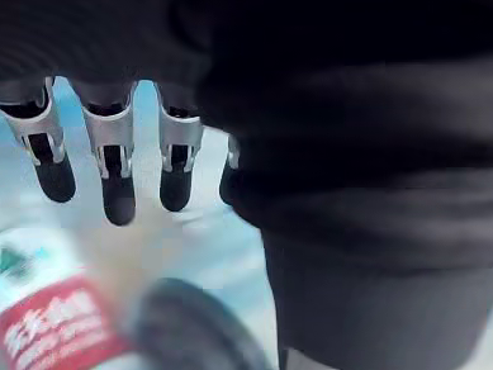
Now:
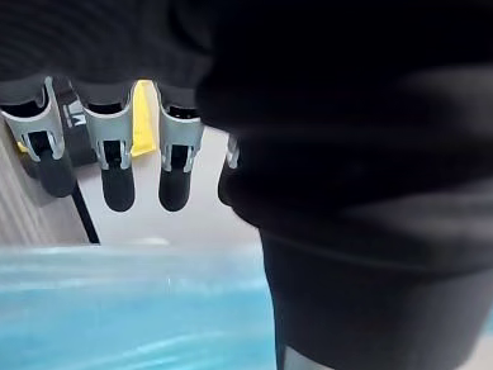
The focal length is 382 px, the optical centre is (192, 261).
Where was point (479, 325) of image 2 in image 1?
on the gripper
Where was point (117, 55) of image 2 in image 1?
on the gripper
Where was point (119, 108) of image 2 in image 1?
on the gripper
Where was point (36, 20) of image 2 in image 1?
on the gripper
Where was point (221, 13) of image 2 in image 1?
on the gripper
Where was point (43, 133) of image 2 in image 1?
on the gripper
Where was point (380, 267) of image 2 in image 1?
on the gripper
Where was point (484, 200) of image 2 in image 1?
on the gripper
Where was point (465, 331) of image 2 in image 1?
on the gripper
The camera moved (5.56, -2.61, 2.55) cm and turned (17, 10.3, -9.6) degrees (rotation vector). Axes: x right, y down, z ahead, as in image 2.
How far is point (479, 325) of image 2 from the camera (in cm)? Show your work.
Match in image 1: it moves with the camera, so can't triangulate
Depth by eye: about 7.2 cm
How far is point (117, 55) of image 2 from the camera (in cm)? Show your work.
Match in image 1: it moves with the camera, so can't triangulate
Depth by eye: about 7.0 cm
